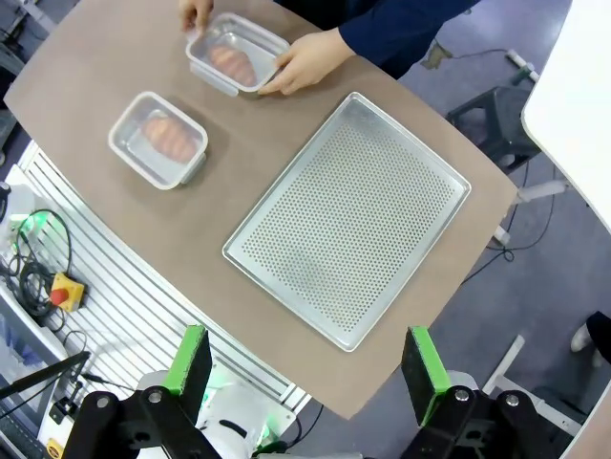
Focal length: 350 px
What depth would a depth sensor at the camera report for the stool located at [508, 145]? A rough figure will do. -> 115cm
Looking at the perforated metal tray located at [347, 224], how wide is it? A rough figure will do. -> 41cm
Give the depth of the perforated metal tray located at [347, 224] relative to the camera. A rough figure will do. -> 63cm
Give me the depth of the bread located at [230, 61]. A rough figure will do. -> 60cm
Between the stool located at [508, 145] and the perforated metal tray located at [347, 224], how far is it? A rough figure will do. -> 93cm
